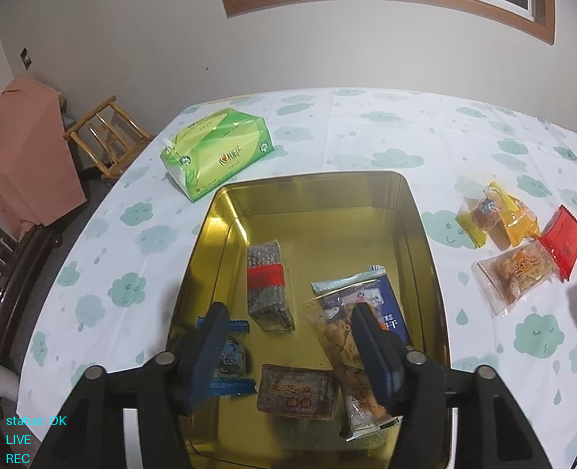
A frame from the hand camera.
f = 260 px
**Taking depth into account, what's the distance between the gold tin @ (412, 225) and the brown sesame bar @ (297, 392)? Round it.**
0.15 meters

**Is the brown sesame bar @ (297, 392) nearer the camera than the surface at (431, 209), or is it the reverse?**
the brown sesame bar @ (297, 392)

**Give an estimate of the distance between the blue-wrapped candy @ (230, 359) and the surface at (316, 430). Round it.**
0.08 meters

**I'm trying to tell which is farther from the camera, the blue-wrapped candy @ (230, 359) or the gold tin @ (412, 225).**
the gold tin

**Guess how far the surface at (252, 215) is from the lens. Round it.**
0.27 meters

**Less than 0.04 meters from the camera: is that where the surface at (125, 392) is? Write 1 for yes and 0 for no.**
0

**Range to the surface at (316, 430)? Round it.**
0.14 meters

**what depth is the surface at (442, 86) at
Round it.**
0.87 meters

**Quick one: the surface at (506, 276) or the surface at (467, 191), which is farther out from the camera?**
the surface at (467, 191)

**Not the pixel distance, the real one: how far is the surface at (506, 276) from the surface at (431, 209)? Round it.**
0.11 meters

